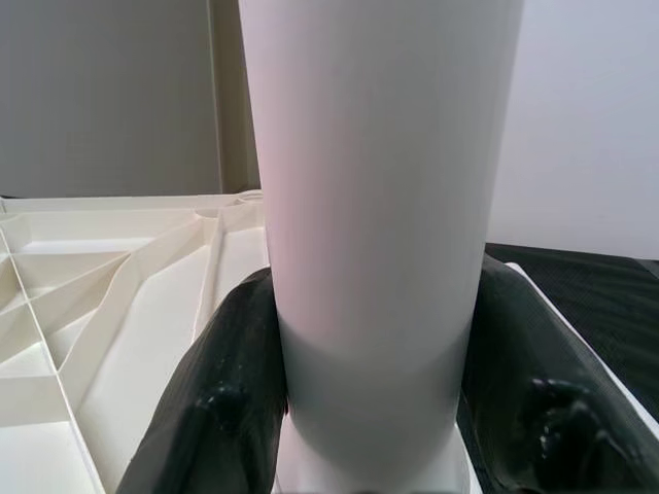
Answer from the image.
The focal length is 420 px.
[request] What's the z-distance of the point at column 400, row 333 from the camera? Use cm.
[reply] approx. 6.2 cm
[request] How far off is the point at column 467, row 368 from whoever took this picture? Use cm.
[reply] approx. 7.3 cm
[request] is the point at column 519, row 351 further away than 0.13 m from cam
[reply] no
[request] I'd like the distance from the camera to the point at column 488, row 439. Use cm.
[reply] approx. 6.4 cm
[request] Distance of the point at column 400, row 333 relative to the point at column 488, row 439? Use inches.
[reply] approx. 0.9 in
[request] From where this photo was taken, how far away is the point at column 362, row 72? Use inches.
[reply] approx. 2.0 in
